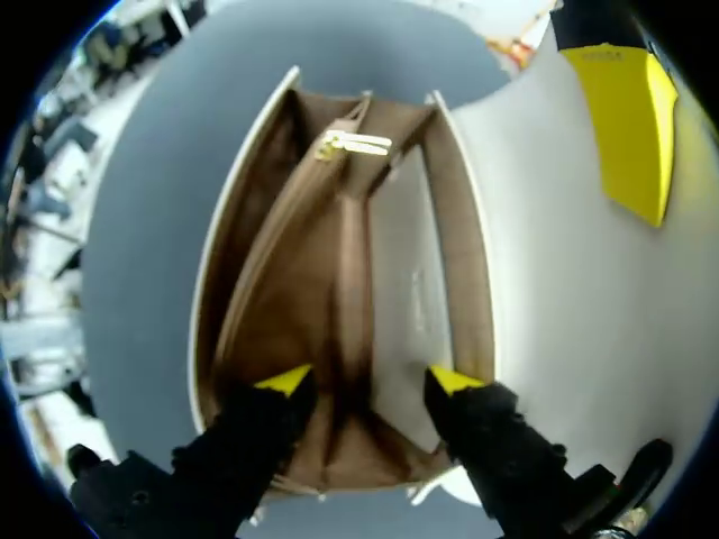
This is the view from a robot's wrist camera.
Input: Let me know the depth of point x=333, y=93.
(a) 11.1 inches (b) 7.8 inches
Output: (b)
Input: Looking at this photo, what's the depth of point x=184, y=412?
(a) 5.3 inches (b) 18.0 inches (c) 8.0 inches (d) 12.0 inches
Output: (a)
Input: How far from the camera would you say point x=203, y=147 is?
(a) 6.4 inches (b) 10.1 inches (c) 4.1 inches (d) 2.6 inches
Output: (a)
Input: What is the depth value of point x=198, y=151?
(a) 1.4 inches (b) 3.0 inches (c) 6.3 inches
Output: (c)
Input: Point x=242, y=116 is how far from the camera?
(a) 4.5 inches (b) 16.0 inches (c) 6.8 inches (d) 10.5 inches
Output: (c)
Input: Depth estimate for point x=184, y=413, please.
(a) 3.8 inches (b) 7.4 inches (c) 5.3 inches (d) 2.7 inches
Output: (c)
